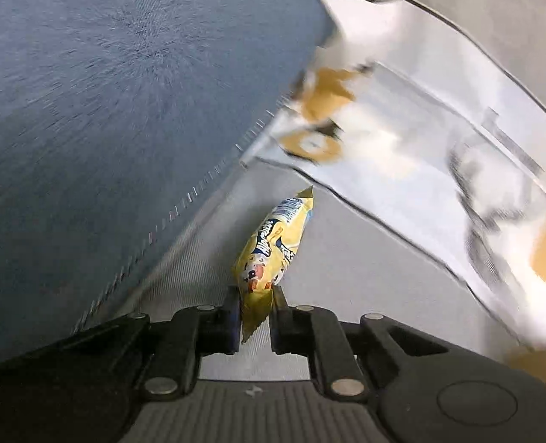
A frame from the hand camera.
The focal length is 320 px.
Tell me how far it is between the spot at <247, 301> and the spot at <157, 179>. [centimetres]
6.6
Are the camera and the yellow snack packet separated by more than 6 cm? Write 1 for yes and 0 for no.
1
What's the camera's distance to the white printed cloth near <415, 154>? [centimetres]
36.4
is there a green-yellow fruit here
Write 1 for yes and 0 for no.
0
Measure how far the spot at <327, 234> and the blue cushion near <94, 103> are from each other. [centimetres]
19.9
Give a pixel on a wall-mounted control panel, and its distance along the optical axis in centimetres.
not in view
